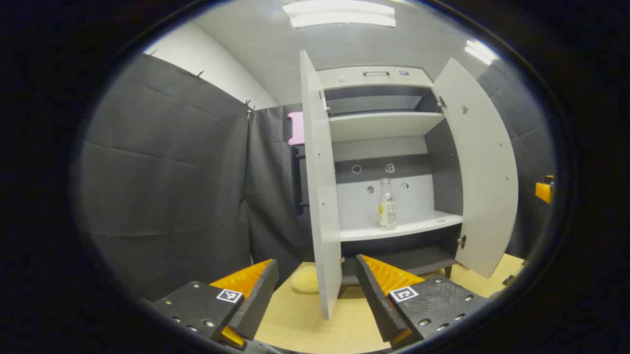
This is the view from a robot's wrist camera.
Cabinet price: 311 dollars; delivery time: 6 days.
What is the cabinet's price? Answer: The cabinet's price is 311 dollars.
Camera distance of the spot at pixel x=305, y=279? (Unit: cm) Answer: 52.7cm
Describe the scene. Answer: A white and grey cabinet stands with its doors open, and a clear bottle sits on one of its shelves. Dark fabric covers the walls around it, and a pale yellow object lies near the base of the cabinet. Two black and orange gripper fingers reach in from the bottom of the view.
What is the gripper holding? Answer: Nothing
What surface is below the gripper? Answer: It is a light wood-coloured surface.
